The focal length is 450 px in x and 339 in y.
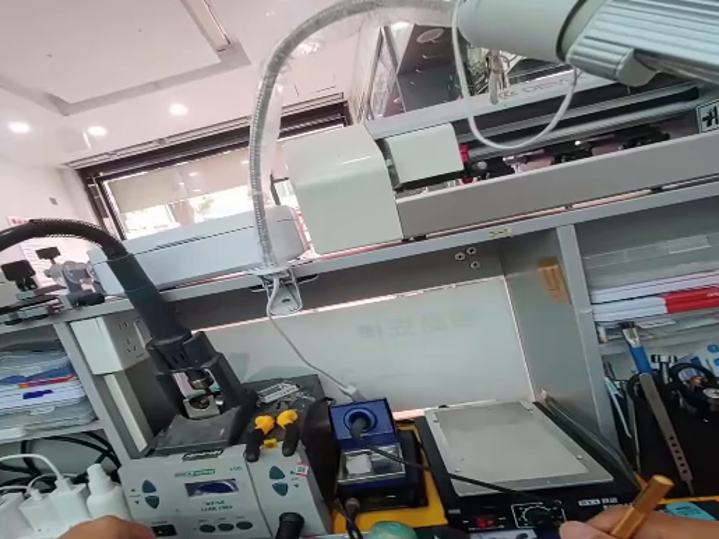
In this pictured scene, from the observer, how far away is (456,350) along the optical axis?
652 millimetres

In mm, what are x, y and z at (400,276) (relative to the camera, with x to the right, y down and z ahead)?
(53, 15, 636)

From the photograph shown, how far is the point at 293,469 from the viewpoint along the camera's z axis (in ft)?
1.27

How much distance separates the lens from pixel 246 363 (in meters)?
0.65

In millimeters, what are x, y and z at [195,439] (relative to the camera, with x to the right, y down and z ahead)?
(-164, 224, 408)

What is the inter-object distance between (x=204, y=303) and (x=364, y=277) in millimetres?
240

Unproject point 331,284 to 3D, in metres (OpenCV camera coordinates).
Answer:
(-0.042, 0.028, 0.632)

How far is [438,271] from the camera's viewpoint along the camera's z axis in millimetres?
631

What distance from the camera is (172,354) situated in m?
0.43

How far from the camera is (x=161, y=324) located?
1.421 feet

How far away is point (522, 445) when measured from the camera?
0.46m

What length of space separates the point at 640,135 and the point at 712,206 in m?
0.13

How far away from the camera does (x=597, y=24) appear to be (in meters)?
0.18

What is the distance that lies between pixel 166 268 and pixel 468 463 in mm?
401

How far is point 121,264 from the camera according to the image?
15.67 inches
